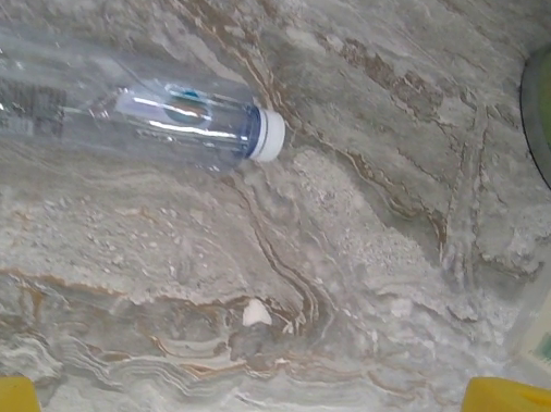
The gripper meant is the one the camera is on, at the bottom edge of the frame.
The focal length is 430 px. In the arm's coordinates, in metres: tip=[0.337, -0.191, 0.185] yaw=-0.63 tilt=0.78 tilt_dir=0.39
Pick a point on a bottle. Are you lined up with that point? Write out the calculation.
Bottle: at (9, 79)
Spot straight below the gripper: (112, 356)
Offset right in the picture ≈ -0.061 m
Offset up in the picture ≈ 0.125 m
Picture right, in the arm's axes = (cos(yaw), sin(yaw)) = (cos(-0.63), sin(-0.63)) = (0.808, -0.589)
Picture up, in the arm's axes = (-sin(yaw), cos(yaw)) = (0.589, 0.808)
Move = offset right * picture right + offset up * picture up = -0.061 * (0.808, -0.589) + 0.125 * (0.589, 0.808) = (0.024, 0.137) m
Target = tip + move = (0.337, -0.191) + (0.024, 0.137) = (0.361, -0.054) m
Length of the move = sqrt(0.024^2 + 0.137^2) = 0.139 m
Lined up (within 0.02 m)? 0.139 >= 0.02, so no
